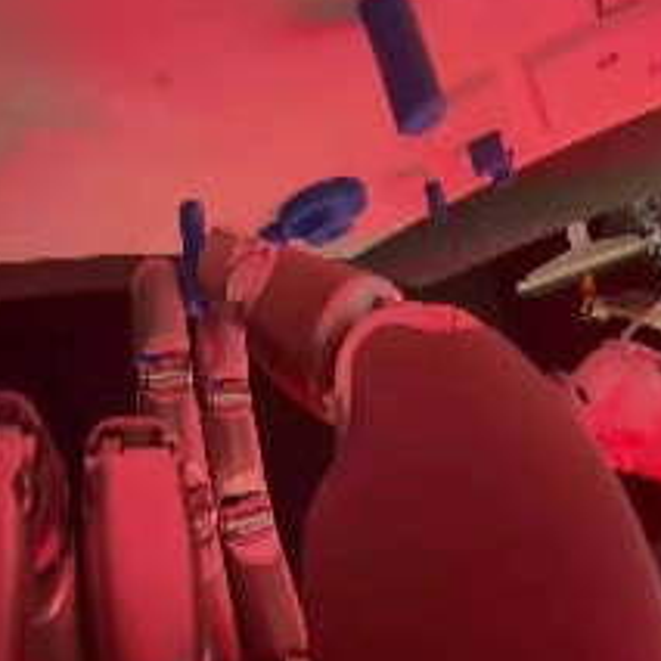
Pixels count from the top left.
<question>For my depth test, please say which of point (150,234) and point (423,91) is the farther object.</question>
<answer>Point (150,234)</answer>
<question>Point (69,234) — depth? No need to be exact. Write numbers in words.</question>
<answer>Nineteen centimetres</answer>
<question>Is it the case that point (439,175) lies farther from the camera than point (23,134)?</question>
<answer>Yes</answer>
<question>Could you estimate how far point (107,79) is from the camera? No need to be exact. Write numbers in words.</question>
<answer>Twelve centimetres</answer>
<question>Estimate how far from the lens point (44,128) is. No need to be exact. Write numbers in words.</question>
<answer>Twelve centimetres</answer>
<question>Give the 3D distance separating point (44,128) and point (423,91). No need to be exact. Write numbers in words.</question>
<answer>Thirteen centimetres</answer>
